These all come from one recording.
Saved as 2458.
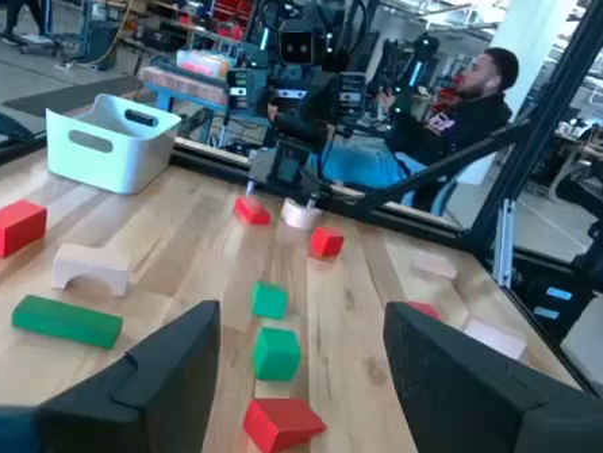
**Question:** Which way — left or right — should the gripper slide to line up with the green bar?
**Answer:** left

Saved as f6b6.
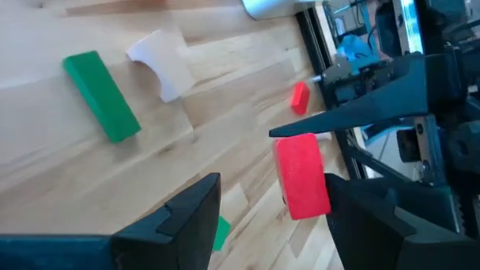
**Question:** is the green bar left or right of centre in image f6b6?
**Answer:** left

